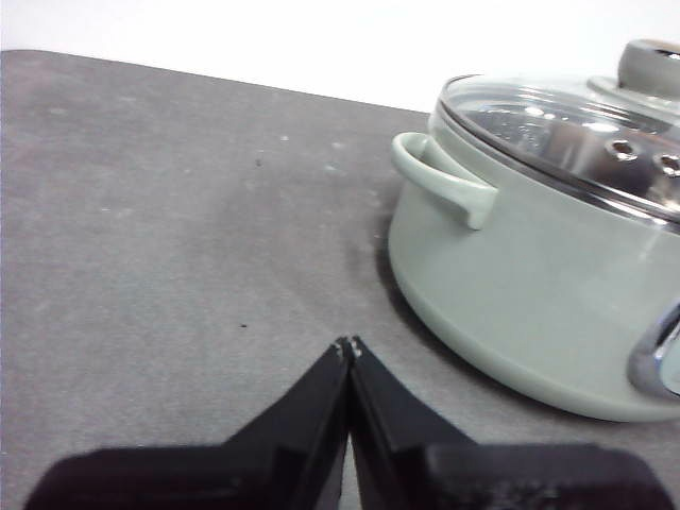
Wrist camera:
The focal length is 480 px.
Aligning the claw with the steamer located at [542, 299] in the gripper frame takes 97 millimetres to the right and 33 millimetres down.
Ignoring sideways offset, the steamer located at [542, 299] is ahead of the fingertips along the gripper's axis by 104 millimetres.
